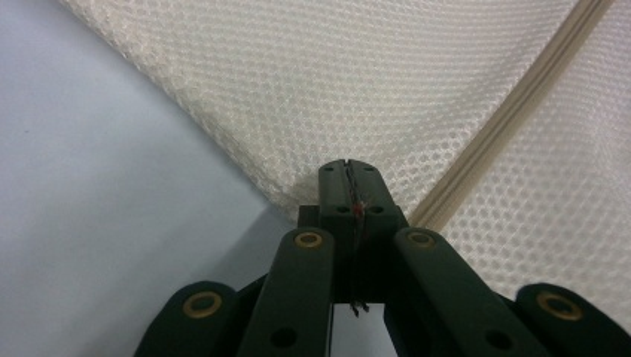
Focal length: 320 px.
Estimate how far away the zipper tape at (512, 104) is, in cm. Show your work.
Physical span ≈ 1.1 cm
Opposite edges: (501, 103), (523, 121)
Span in pixels = √((523 − 501)² + (121 − 103)²) = 28 px
Depth = focal length × physical span / span in pixels = 320 × 1.1 / 28 = 12.6 cm
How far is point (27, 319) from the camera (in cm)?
8.5
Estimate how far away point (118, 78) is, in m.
0.109
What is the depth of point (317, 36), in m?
0.126
